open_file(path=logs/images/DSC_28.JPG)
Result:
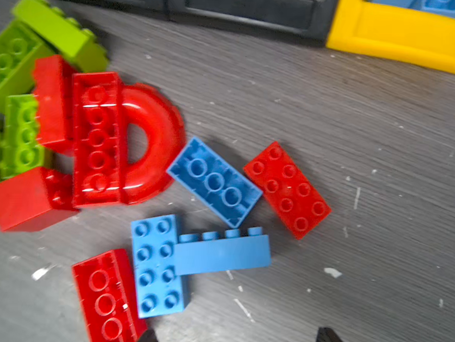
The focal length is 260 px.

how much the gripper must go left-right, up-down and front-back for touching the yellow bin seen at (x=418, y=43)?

Travel 4.9 inches right, 3.7 inches up and 5.5 inches forward.

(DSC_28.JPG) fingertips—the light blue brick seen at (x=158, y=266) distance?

Approximately 4.2 inches.

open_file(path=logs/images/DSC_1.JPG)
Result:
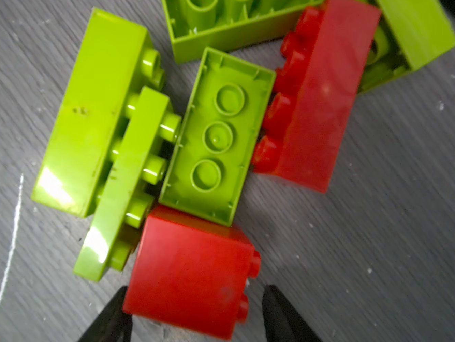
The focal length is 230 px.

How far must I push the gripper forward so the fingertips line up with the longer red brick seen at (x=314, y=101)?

0.7 inches from the fingertips.

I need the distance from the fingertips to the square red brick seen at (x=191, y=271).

The fingertips are 0.9 inches from the square red brick seen at (x=191, y=271).

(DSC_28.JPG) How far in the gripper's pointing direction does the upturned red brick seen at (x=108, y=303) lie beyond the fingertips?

Roughly 2.8 inches ahead of the tips.

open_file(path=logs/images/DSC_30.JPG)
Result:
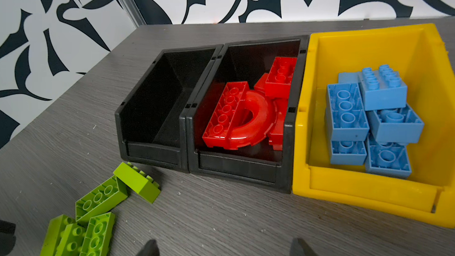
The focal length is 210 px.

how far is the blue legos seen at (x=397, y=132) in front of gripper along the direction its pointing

The blue legos seen at (x=397, y=132) is 4.0 inches ahead.

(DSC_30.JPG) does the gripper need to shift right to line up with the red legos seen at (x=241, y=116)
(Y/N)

Y

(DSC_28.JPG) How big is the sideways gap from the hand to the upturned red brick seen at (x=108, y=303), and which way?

For the upturned red brick seen at (x=108, y=303): 3.6 inches left.

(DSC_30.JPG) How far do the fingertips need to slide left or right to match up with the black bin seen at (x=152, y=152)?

3.9 inches left to line up with the black bin seen at (x=152, y=152).

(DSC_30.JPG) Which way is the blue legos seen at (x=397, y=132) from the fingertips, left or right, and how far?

Around 6.1 inches right.

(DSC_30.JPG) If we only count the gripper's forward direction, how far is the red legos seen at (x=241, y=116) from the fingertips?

About 7.4 inches along the axis.

